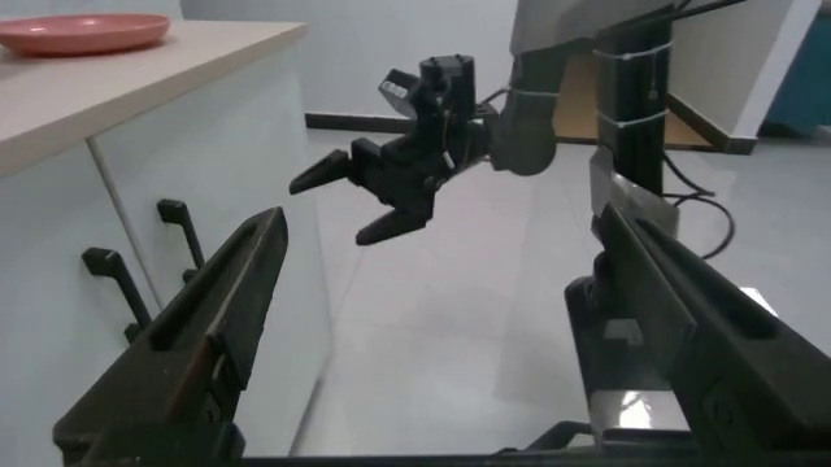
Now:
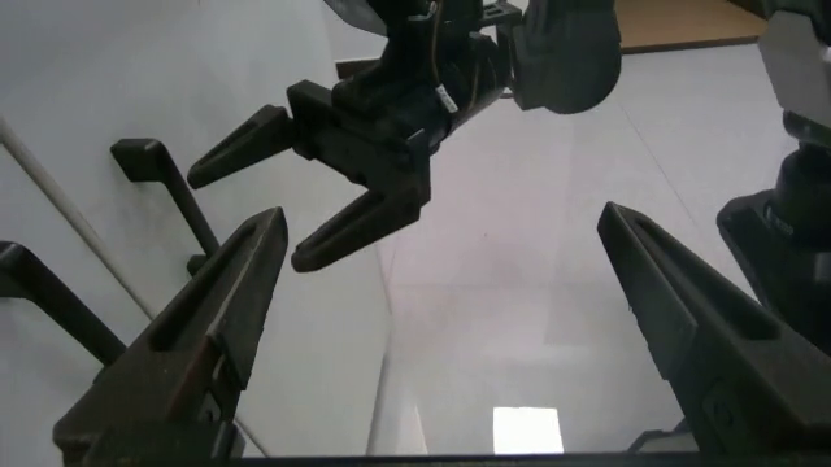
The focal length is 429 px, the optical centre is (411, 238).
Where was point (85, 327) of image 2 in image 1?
[132, 297]
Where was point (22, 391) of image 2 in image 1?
[92, 327]
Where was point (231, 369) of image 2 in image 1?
on the gripper
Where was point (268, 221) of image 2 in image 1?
on the gripper
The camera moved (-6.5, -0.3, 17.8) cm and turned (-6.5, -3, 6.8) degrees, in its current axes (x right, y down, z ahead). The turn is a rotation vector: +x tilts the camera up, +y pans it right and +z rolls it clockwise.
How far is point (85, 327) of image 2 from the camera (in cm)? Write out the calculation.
In image 1: (132, 297)
Lens distortion: small
Without the rotation = (132, 297) rotated by (6.5, 3, -6.8) degrees = (172, 277)
Parallax in x = 172 - 85 = 87 px
Pixels from centre = 172 - 411 = -239 px
Depth = (focal length × move right - pixels from centre × move ahead) / parallax = (429 × (-6.5) - (-239) × 17.8) / 87 = (-2788.5 - (-4254.2)) / 87 = 1465.7 / 87 = 16.8 cm
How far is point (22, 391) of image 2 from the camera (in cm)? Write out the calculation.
In image 1: (92, 327)
Lens distortion: small
Without the rotation = (92, 327) rotated by (6.5, 3, -6.8) degrees = (141, 309)
Parallax in x = 141 - 22 = 119 px
Pixels from centre = 141 - 411 = -270 px
Depth = (focal length × move right - pixels from centre × move ahead) / parallax = (429 × (-6.5) - (-270) × 17.8) / 119 = (-2788.5 - (-4806)) / 119 = 2017.5 / 119 = 17.0 cm
